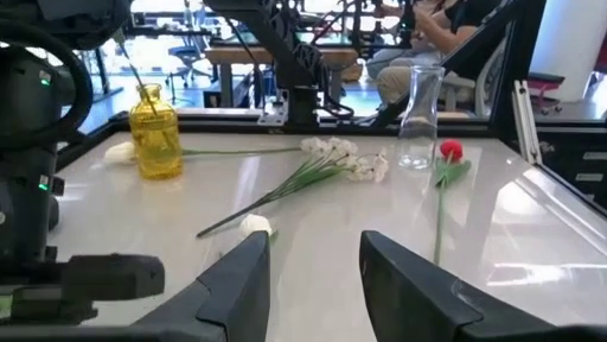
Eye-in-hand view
Quick sanity check: the spot at pixel (572, 259) more than 25 centimeters out from the camera? (yes/no)
yes
Range to the spot at pixel (55, 239)?
38.8 centimeters
distance camera the spot at pixel (211, 223)
42.9 centimeters
Need depth of the spot at pixel (235, 175) from the camera.
54.9 centimeters
Are the camera and the spot at pixel (310, 70) less than 120 centimeters apart? (yes/no)
yes
Camera-to-spot at pixel (466, 153) range?
65.0 centimeters
What depth does the camera see the spot at pixel (208, 176) at?
54.2 centimeters
